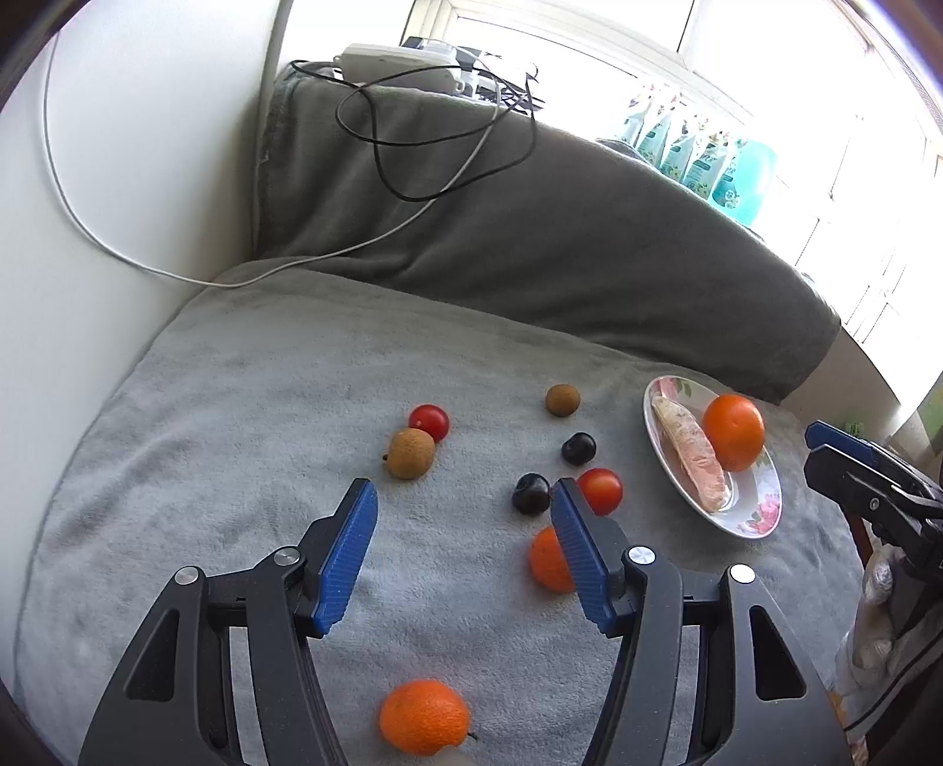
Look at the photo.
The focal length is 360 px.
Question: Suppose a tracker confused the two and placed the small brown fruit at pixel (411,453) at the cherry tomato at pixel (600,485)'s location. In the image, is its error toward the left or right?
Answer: Right.

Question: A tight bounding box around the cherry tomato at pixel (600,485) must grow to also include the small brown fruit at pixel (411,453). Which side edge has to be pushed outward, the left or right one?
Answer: Left.

